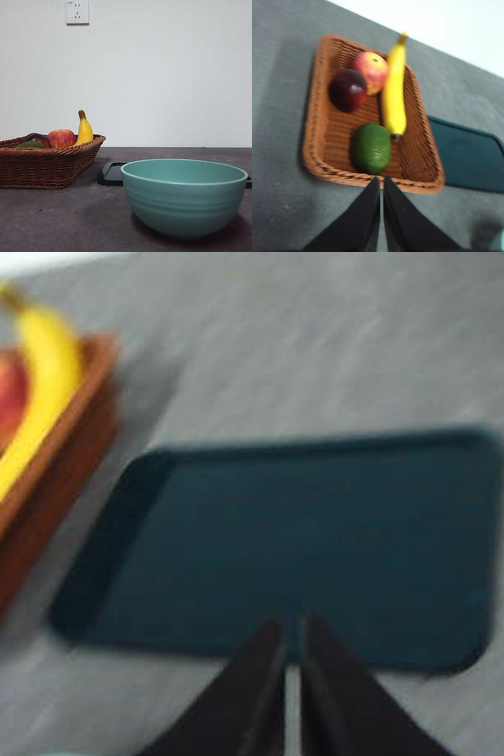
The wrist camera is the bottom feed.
Find the distance between the tray @ (x=293, y=540) and the camera. -> 43.5 cm
Along the viewing direction, how far away is the basket @ (x=13, y=565)? -> 49.0 cm
Tell me the distance from the camera to the spot at pixel (x=325, y=357). -> 54.9 cm
How far is the spot at pixel (x=281, y=686) from me, looking through this camera? -> 10.7 cm
Depth to the spot at pixel (x=67, y=699), please. -> 42.7 cm
Which is further off, the spot at pixel (x=413, y=520) or the spot at pixel (x=215, y=436)? -> the spot at pixel (x=215, y=436)
